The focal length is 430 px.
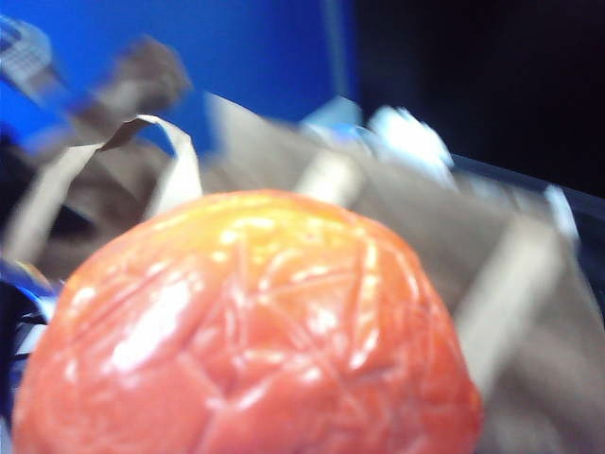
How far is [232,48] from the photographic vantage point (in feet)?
1.953

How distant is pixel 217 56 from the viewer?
0.585 metres

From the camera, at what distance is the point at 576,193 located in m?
0.371

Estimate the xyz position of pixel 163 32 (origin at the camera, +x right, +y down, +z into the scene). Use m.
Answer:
(-0.175, -0.233, 0.522)

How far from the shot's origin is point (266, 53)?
2.084 feet

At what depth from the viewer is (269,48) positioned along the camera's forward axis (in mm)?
637

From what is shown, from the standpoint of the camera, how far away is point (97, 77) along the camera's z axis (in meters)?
0.496

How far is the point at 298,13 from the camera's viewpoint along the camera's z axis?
643mm

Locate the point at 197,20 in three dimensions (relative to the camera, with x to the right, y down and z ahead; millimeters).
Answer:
(-139, -258, 544)

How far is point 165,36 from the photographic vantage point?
0.527 m

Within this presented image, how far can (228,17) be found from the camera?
57.0cm

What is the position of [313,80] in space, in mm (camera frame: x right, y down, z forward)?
(9, -243, 724)
